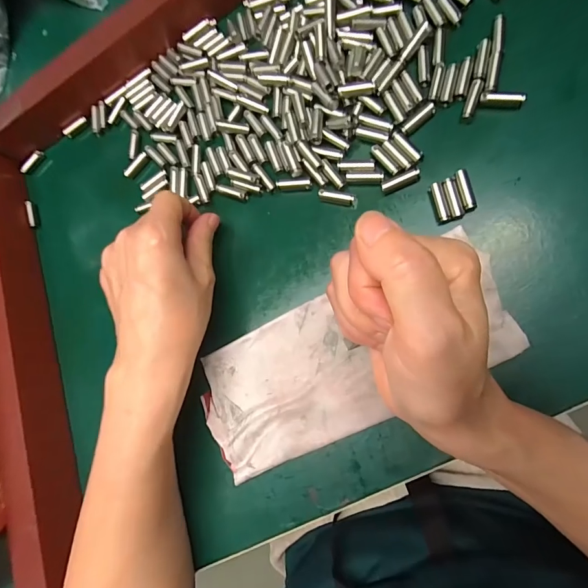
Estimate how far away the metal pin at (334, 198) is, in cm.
24.4
